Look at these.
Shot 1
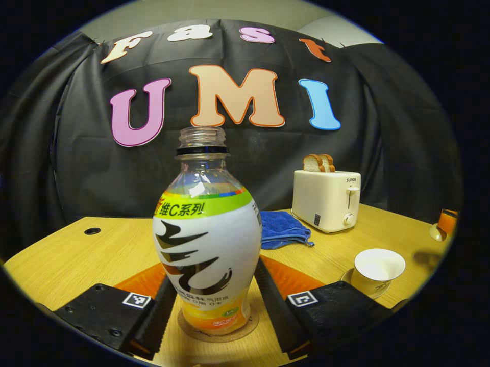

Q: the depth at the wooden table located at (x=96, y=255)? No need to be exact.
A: Approximately 211 millimetres
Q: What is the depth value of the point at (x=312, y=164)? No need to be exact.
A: Approximately 462 millimetres
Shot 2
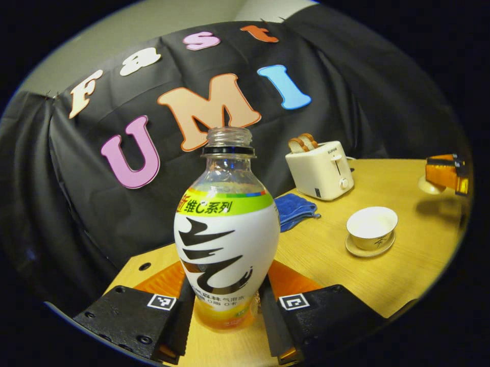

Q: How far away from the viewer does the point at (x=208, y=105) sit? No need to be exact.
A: Approximately 591 millimetres
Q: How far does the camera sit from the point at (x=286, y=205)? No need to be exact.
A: Approximately 490 millimetres
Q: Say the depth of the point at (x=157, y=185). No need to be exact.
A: Approximately 627 millimetres
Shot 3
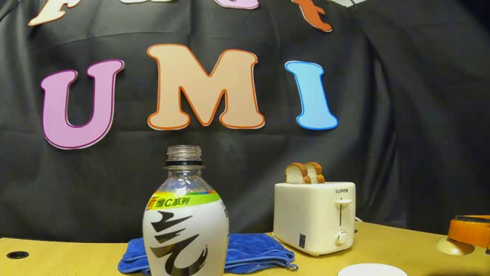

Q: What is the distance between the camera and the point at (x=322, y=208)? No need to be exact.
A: Approximately 443 millimetres
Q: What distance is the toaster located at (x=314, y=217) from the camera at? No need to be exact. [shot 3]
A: Approximately 444 millimetres
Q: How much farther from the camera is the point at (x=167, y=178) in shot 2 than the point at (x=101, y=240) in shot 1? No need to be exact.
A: 351 millimetres
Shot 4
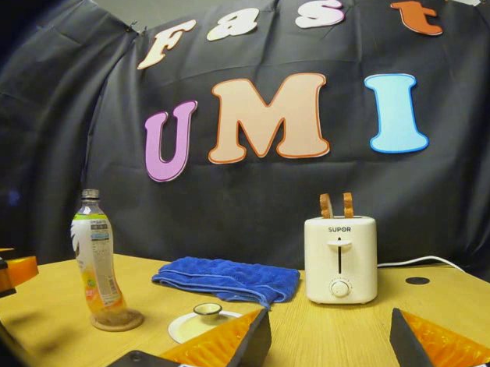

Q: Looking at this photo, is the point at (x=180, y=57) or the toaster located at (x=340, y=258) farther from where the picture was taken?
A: The point at (x=180, y=57)
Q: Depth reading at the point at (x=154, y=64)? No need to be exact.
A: Approximately 1051 millimetres
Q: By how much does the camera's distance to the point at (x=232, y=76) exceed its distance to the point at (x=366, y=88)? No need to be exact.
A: Approximately 175 millimetres
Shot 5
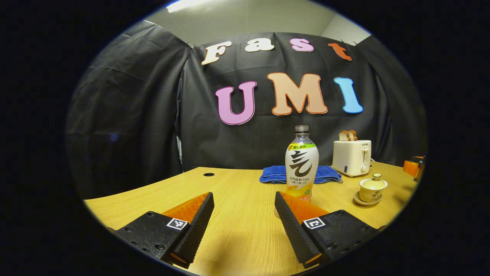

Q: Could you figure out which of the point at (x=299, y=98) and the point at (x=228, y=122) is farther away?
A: The point at (x=228, y=122)
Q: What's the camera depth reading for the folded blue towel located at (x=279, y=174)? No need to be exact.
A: Approximately 480 millimetres
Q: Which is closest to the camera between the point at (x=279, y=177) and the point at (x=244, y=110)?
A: The point at (x=279, y=177)
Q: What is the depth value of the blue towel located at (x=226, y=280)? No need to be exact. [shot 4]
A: Approximately 477 millimetres
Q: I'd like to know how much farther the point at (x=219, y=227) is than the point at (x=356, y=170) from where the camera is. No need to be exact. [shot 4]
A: Approximately 164 millimetres
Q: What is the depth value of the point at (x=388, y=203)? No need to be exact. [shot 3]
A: Approximately 826 millimetres
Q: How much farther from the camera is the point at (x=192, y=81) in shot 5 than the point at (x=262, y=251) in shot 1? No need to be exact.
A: 503 millimetres
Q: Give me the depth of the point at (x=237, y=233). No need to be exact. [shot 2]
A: Approximately 73 millimetres
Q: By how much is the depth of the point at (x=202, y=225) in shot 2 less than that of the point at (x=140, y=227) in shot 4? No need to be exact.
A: 876 millimetres
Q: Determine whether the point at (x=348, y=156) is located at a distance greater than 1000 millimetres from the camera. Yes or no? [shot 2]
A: No
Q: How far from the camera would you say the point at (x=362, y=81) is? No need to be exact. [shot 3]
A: Approximately 923 millimetres
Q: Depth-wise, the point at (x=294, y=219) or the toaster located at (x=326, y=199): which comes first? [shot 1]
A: The toaster located at (x=326, y=199)
